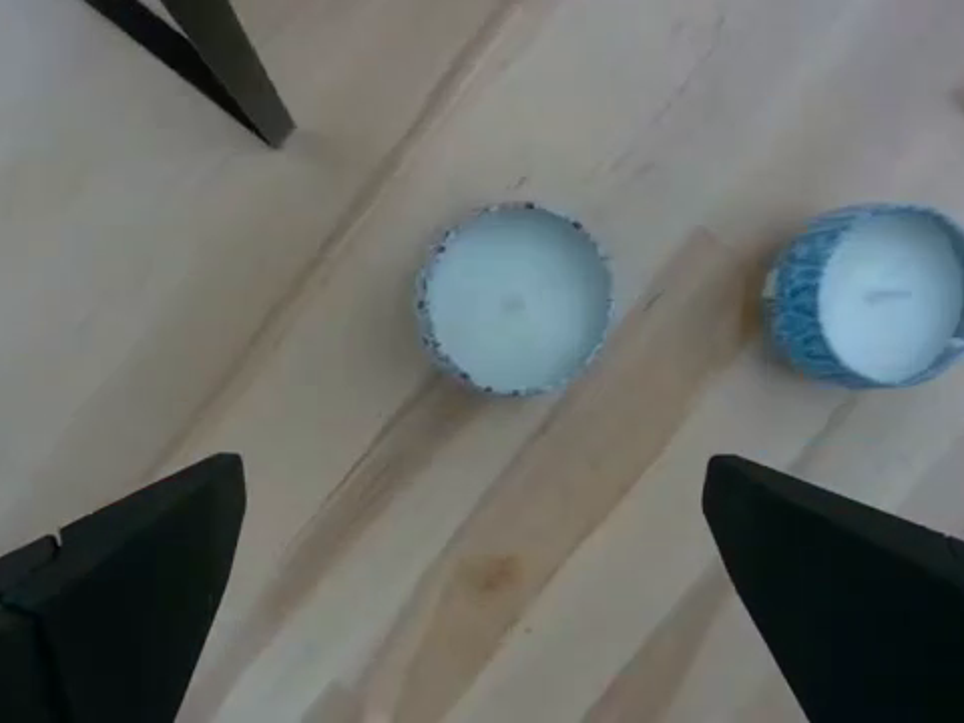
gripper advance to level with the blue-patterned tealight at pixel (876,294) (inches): 4.3
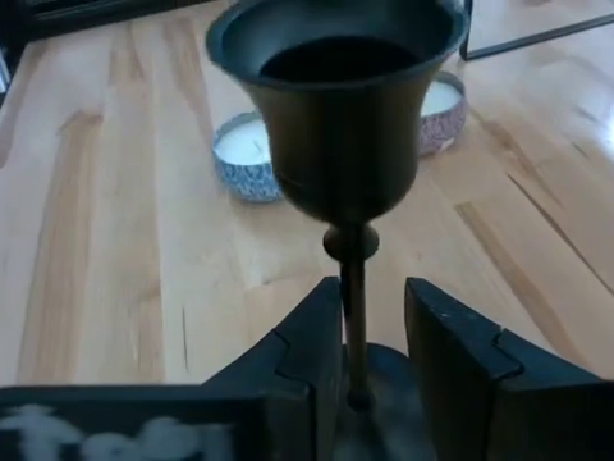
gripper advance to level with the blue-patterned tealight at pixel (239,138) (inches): 6.6
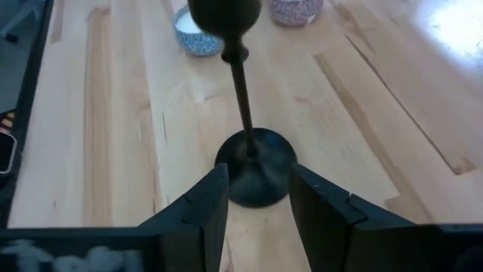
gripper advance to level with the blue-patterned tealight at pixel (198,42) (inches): 7.0
